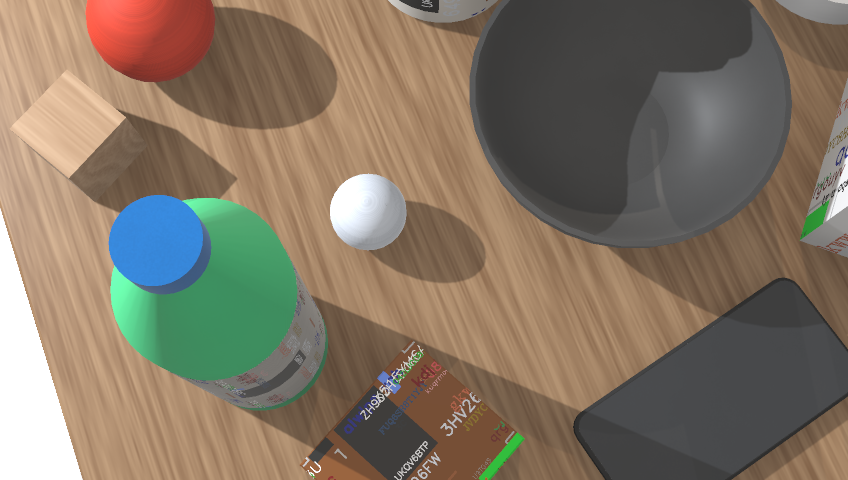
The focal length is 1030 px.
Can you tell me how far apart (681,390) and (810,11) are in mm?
228

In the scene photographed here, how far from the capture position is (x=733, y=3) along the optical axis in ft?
1.728

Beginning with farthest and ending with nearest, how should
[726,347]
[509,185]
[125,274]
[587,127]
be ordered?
[587,127], [726,347], [509,185], [125,274]

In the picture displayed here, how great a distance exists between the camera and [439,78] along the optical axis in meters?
0.576

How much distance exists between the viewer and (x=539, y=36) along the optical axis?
0.557 meters

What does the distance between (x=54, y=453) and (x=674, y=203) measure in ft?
3.590

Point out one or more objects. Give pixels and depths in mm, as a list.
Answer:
- bowl (630, 113): 566 mm
- cube (80, 135): 523 mm

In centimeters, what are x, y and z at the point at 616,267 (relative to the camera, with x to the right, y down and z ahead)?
(10.3, 1.5, 54.8)

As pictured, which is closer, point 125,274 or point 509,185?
point 125,274

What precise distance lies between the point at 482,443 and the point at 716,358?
0.131 m

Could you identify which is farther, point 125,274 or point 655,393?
point 655,393

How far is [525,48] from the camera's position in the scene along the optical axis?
1.819 ft

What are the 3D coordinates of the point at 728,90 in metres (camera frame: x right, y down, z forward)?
(0.162, -0.080, 0.548)

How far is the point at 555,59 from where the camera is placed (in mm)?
566

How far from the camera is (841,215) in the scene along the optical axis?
0.500 metres

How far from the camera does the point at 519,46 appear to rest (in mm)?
551

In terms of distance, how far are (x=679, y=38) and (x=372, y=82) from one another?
17.0 centimetres

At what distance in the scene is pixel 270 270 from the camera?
0.380 meters
